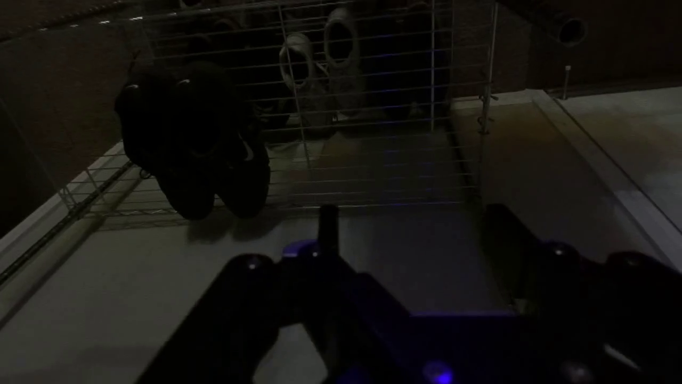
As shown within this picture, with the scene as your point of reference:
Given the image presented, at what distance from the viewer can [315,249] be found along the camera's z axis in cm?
12.4

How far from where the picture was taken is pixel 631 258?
0.12 metres

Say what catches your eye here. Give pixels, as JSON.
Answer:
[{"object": "wire rack", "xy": [373, 200]}]

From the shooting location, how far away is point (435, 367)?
70 millimetres
